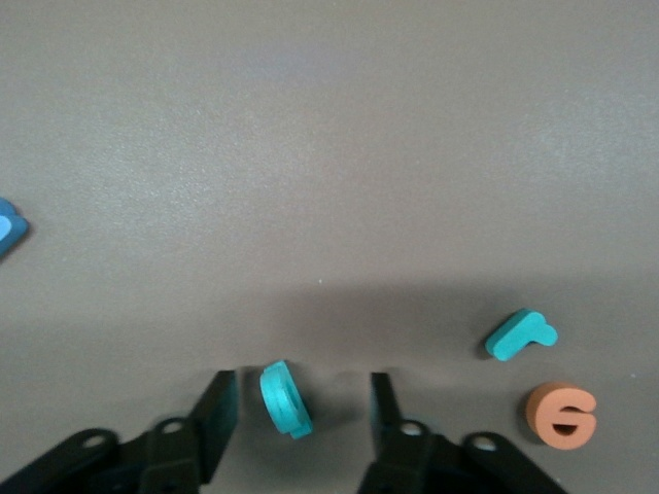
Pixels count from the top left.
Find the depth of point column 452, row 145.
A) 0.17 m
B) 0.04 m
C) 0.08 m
A)
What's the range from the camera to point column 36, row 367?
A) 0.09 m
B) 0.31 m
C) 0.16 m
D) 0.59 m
C)
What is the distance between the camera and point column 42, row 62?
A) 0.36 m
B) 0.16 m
B)
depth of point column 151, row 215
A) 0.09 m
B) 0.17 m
B)
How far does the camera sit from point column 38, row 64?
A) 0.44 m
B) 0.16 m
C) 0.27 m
B)
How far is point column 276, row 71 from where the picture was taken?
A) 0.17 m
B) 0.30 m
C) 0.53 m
A)
